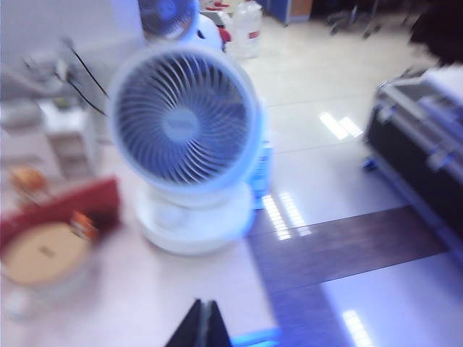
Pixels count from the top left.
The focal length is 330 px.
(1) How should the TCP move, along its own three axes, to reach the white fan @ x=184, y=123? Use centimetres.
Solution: Left: 6.1 cm, then down: 6.5 cm, then forward: 32.9 cm.
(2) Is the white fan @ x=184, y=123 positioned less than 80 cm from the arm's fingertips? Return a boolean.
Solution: True
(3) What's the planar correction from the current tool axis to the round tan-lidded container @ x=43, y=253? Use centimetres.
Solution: Left: 25.6 cm, then down: 23.1 cm.
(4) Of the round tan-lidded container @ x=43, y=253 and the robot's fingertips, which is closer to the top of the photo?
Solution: The round tan-lidded container @ x=43, y=253.
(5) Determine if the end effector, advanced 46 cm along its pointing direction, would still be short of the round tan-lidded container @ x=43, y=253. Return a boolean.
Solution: False
